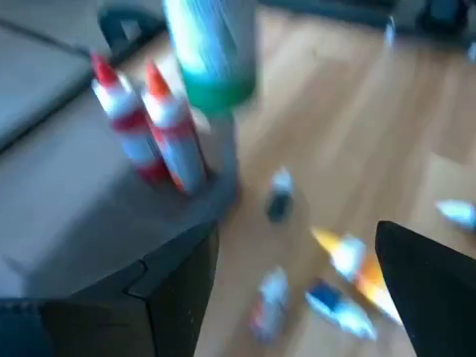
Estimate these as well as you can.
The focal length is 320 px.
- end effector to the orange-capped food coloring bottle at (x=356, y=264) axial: 10.1 centimeters
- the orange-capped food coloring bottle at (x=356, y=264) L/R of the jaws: right
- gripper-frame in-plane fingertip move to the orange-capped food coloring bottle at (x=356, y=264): right by 4.9 centimeters and down by 8.0 centimeters
